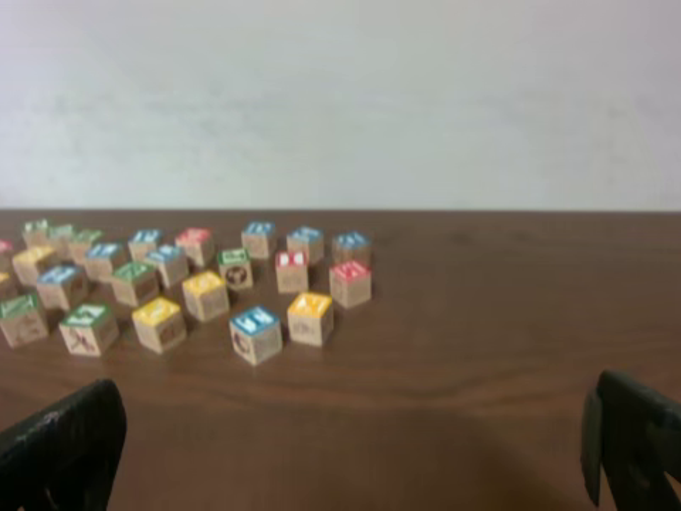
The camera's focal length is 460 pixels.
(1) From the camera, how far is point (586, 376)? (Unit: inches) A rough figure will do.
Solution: approximately 13 inches
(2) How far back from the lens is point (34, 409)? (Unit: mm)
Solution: approximately 336 millimeters
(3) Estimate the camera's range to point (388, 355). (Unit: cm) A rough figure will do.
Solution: approximately 37 centimeters
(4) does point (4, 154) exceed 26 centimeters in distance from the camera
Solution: yes
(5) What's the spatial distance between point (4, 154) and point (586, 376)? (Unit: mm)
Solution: approximately 744 millimeters
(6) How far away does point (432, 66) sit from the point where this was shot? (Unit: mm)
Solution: approximately 534 millimeters
